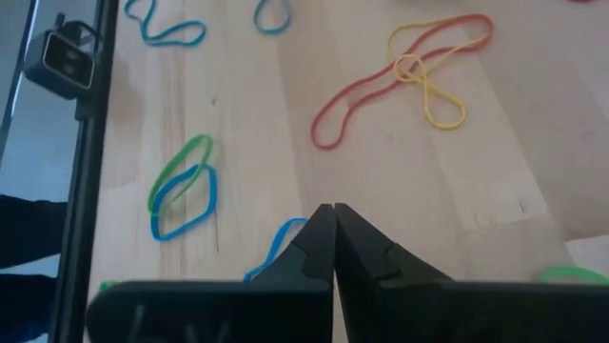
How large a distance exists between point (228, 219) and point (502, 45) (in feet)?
0.743

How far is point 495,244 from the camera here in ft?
0.562

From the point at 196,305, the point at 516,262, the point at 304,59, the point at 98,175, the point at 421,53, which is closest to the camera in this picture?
the point at 196,305

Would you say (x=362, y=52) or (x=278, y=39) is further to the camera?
(x=278, y=39)

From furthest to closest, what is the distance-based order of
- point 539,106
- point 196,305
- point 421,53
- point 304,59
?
point 304,59 > point 421,53 > point 539,106 > point 196,305

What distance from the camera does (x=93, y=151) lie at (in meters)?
0.292

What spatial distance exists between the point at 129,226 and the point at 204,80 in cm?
14.0

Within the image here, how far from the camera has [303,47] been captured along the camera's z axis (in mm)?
259

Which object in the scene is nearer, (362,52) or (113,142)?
(362,52)

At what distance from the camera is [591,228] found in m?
0.161

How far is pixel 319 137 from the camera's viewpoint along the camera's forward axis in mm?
227

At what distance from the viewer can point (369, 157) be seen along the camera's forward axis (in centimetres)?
21.0

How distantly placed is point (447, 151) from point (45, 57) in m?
0.342

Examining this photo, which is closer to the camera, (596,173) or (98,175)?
(596,173)

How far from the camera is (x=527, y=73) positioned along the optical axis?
0.198 metres

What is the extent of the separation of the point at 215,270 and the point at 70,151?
8.09 inches

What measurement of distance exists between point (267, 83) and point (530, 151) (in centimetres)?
19.1

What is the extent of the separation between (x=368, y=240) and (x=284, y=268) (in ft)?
0.079

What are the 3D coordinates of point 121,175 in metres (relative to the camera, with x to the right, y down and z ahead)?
(-0.161, 0.005, 0.272)

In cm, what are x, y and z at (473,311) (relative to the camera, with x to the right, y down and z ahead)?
(1.9, 1.6, 3.5)

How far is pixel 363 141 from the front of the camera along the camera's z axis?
8.48 inches

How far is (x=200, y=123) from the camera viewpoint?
265 mm

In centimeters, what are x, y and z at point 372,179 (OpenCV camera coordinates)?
(4.6, 0.6, 20.4)
